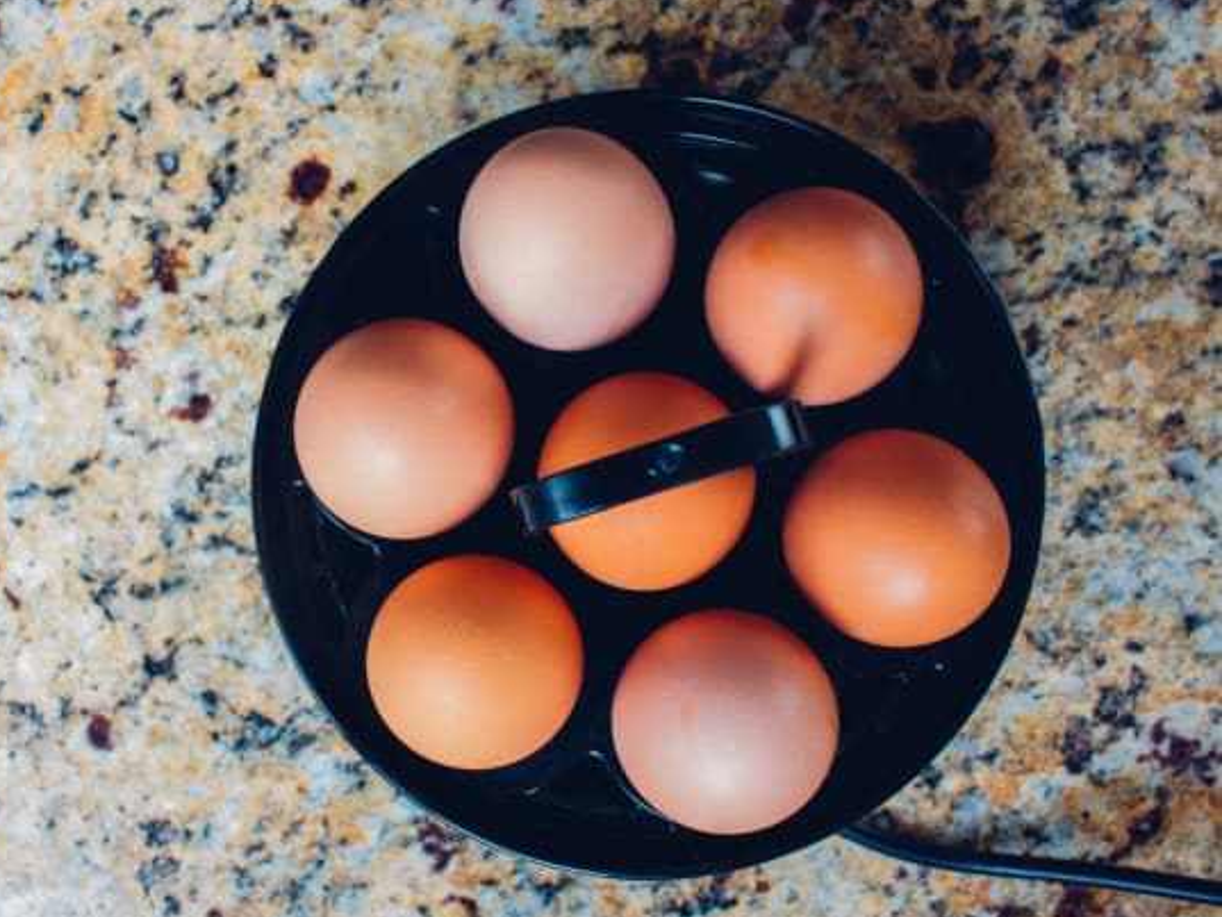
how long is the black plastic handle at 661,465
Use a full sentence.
The longest measurement of the black plastic handle at 661,465 is around 2.0 inches.
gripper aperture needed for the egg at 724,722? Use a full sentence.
In reality, the egg at 724,722 is 1.7 inches wide.
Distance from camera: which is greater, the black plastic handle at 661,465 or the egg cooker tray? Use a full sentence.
Of the two, the black plastic handle at 661,465 and the egg cooker tray, the farther is the egg cooker tray.
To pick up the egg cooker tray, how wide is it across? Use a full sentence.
The physical width of the egg cooker tray comes out to 6.4 inches.
